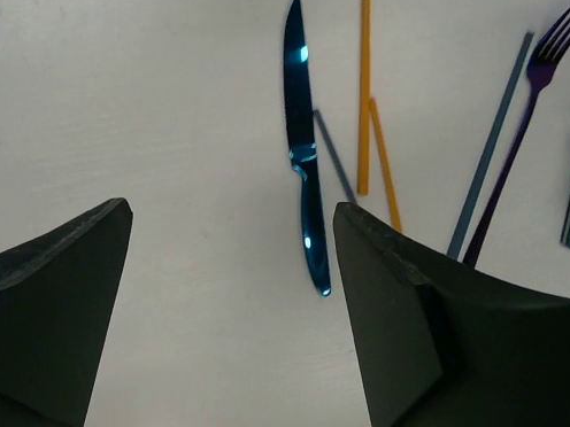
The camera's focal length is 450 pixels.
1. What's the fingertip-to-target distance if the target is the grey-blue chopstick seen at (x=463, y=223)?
0.263 m
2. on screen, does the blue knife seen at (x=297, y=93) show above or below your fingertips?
above
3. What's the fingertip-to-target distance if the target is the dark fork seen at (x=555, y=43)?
0.308 m
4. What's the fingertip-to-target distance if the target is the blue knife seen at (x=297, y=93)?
0.172 m
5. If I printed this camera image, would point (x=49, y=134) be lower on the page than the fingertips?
no
